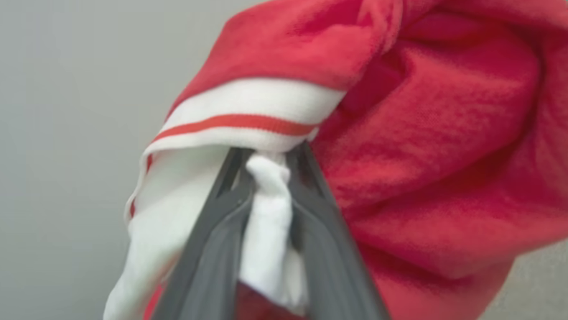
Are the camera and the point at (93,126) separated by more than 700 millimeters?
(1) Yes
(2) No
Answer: (2) No
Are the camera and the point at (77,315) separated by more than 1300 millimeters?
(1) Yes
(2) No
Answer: (2) No
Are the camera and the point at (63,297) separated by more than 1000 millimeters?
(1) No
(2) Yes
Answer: (1) No
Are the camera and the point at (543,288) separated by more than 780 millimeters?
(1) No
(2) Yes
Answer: (1) No
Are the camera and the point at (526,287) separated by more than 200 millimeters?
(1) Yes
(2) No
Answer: (1) Yes
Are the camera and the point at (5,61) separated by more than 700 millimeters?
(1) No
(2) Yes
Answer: (1) No
